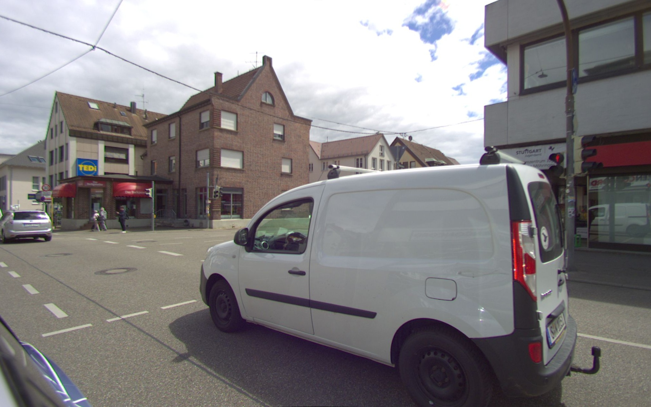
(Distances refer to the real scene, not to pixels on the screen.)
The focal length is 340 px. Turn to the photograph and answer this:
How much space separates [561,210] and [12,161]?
66.9m

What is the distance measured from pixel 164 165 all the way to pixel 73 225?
27.8ft

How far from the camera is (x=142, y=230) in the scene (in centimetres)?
2622

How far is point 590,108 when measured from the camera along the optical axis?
403 inches

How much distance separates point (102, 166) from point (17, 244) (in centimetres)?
2801

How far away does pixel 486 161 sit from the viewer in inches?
90.0

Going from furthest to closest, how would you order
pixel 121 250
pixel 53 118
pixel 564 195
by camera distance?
1. pixel 53 118
2. pixel 121 250
3. pixel 564 195

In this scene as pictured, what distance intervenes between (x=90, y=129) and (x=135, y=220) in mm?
18873

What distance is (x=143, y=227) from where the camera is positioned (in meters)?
28.3

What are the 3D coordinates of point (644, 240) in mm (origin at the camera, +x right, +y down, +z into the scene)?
(1624, 186, 1694)

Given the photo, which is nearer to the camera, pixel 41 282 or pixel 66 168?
pixel 41 282

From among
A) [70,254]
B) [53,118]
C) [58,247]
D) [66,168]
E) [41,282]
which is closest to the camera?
[41,282]

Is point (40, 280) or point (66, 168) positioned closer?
point (40, 280)

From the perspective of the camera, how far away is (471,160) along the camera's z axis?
2.50 meters

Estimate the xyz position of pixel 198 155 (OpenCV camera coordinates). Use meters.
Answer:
(-9.89, -3.73, 27.42)

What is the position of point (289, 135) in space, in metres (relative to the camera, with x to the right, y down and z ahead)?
(-2.92, -6.05, 31.48)

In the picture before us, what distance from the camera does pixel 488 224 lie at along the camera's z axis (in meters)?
2.14

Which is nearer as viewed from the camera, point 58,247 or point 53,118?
point 58,247

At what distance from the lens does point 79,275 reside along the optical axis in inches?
301

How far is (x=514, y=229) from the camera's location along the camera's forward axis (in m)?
2.05

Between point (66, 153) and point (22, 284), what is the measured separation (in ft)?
132

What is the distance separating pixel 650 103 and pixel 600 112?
105cm

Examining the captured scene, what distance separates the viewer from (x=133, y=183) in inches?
1096
